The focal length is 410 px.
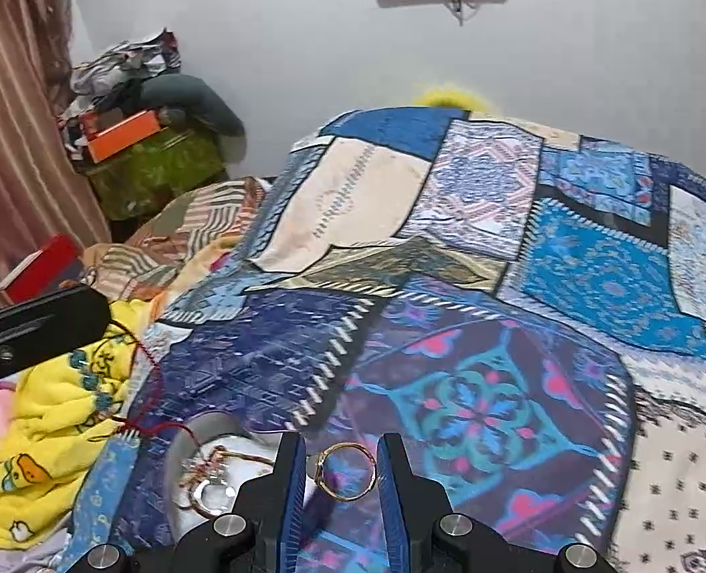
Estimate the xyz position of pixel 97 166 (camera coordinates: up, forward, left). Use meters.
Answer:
(0.529, 1.408, 1.025)

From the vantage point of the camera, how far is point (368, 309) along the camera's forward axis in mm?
321

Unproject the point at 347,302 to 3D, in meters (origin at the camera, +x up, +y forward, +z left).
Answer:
(-0.013, 0.335, 0.004)

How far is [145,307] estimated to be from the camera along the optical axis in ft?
1.76

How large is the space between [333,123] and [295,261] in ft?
1.10

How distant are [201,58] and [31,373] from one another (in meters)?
1.55

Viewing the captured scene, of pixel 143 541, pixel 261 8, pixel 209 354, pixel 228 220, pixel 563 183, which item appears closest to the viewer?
pixel 143 541

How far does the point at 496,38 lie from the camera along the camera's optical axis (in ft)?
3.58

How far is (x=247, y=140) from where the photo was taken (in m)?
1.71

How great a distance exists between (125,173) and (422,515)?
5.599 ft

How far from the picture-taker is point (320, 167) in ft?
2.10

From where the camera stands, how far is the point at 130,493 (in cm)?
25.7

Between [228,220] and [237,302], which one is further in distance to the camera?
[228,220]

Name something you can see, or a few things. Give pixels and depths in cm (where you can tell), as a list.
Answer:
- ring [345,472]
- patchwork bedspread [482,318]: 30.0 cm

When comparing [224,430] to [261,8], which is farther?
[261,8]

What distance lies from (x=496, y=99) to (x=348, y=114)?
2.431 ft

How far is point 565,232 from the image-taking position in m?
0.51

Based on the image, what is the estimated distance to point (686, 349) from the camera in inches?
13.13
